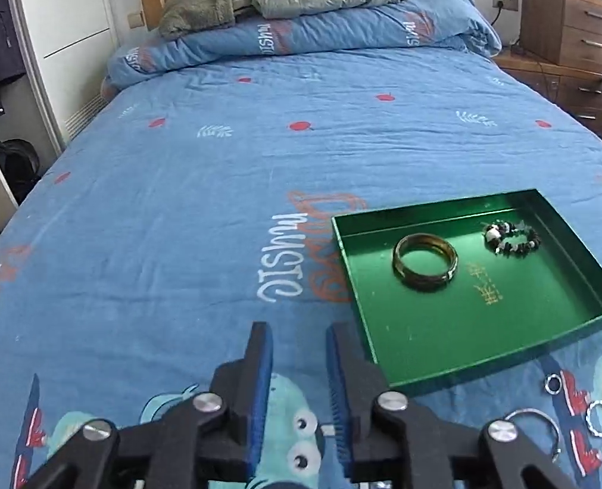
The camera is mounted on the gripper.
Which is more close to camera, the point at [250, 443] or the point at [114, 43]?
The point at [250, 443].
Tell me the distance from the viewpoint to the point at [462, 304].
Around 355mm.
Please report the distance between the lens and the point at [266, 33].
Around 1166mm.
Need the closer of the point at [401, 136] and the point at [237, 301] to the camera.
The point at [237, 301].
